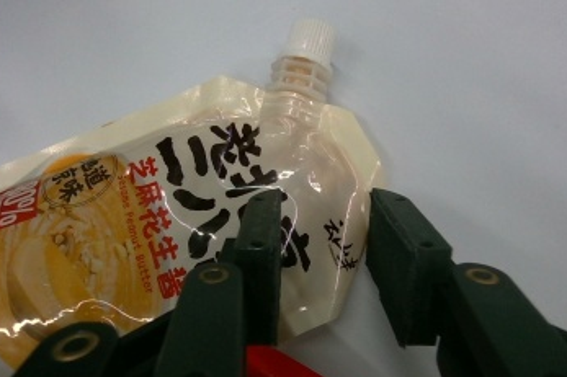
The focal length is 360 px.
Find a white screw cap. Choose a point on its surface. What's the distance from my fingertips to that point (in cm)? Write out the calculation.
Where the fingertips would meet: at (322, 222), depth: about 11.2 cm
White screw cap: at (311, 38), depth: about 12.1 cm
Ahead = object depth - fingertip depth = 12.1 - 11.2 = 0.9 cm
Right of the fingertips: about -0.3 cm
Down from the fingertips: about -6.3 cm
Distance = sqrt(ahead^2 + right^2 + down^2) = sqrt(0.9^2 + (-0.3)^2 + (-6.3)^2) = 6.4 cm
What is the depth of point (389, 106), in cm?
13.0
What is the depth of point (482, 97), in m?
0.127
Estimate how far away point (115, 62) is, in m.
0.149
